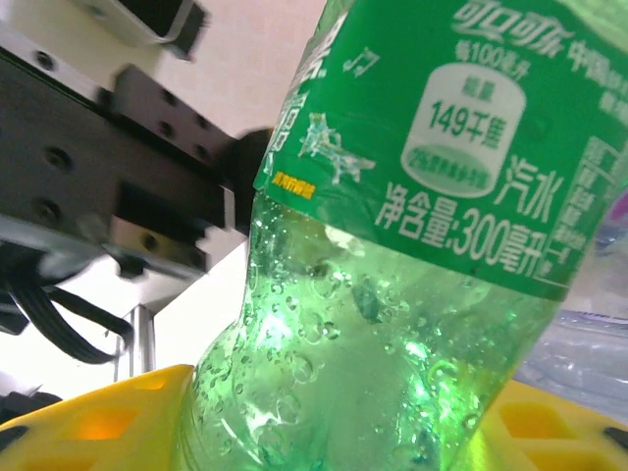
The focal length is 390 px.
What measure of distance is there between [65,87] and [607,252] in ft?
1.14

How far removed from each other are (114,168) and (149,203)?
0.058 feet

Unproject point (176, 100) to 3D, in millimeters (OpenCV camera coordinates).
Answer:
(-50, -50, 139)

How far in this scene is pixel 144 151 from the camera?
123mm

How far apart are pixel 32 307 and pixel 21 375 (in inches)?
27.47

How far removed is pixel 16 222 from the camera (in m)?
0.08

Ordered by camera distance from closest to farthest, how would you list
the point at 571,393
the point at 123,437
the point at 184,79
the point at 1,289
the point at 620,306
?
the point at 123,437
the point at 1,289
the point at 571,393
the point at 620,306
the point at 184,79

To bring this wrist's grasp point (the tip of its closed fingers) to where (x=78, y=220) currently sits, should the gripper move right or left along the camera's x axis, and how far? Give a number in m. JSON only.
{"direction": "left", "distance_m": 0.059}

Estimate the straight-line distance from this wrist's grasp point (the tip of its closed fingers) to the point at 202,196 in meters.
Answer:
0.08

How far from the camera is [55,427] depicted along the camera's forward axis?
65 mm

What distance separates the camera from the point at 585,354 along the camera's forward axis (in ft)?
0.69

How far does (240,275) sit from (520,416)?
1.684 feet

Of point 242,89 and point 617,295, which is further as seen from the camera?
point 242,89

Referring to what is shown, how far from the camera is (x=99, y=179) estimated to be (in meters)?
0.10

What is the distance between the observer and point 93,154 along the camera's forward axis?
4.12 inches

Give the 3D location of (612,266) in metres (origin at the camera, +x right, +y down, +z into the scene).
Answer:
(0.220, 0.020, 0.281)

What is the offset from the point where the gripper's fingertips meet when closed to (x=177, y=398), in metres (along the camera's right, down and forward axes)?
(-0.028, -0.004, -0.016)

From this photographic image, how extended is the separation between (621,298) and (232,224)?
0.895 feet

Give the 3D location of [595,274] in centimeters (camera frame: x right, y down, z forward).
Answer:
(20.9, 2.6, 28.4)

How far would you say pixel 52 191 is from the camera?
0.298 feet

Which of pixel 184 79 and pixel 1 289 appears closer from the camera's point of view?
pixel 1 289

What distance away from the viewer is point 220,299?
0.55 m

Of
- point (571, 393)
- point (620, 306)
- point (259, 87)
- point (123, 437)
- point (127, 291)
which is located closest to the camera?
point (123, 437)

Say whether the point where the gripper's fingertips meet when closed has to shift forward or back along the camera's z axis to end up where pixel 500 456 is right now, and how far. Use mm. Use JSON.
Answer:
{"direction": "back", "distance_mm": 31}

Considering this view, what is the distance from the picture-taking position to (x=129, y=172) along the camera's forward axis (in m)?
0.11

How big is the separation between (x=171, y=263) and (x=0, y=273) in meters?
0.05

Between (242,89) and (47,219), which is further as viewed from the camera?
(242,89)
